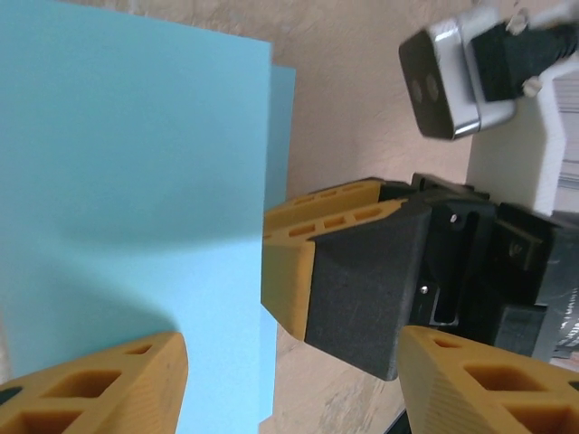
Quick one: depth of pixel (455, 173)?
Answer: Somewhere near 340 mm.
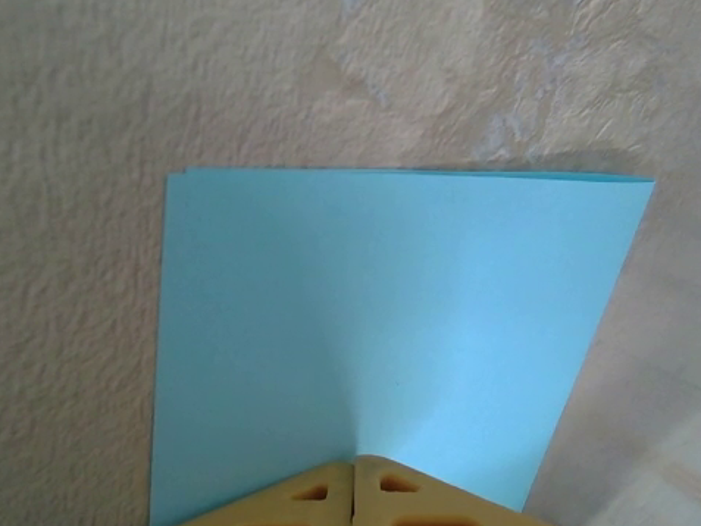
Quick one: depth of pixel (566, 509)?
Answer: Somewhere near 180 mm.
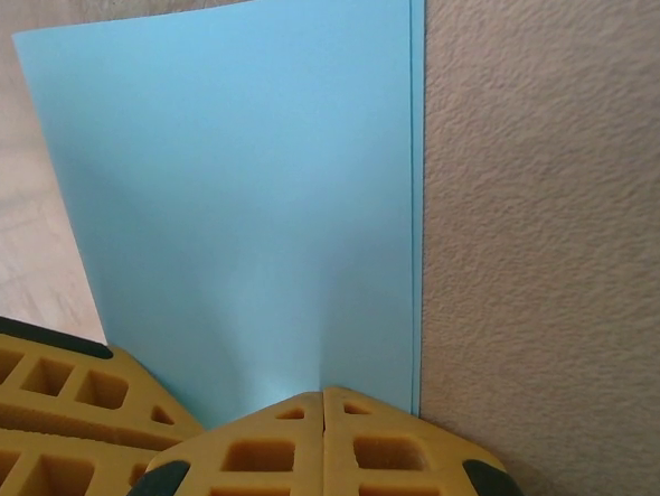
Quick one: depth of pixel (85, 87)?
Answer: Somewhere near 94 mm.
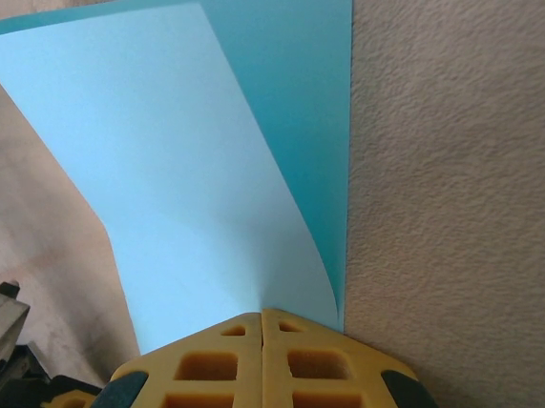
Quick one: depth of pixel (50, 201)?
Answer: Somewhere near 184 mm.
